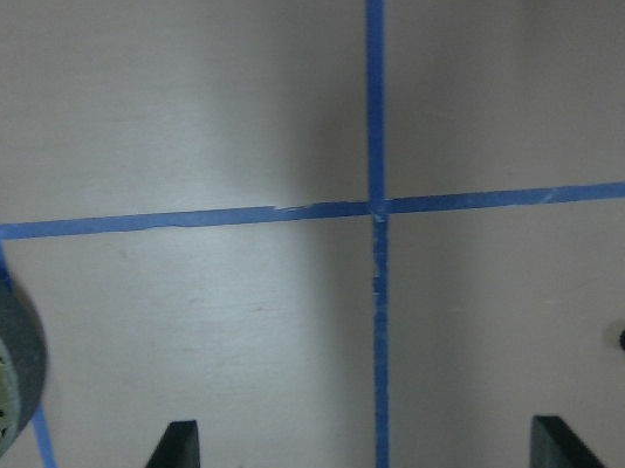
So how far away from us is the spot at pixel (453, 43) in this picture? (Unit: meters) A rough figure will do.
0.30 m

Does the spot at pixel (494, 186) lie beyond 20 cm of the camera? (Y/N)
Y

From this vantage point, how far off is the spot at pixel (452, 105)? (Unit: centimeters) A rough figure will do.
31 cm

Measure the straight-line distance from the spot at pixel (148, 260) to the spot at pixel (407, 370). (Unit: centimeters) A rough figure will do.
19 cm

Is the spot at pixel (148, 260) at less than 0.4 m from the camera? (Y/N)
Y

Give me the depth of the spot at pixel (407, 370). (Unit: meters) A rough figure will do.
0.37 m

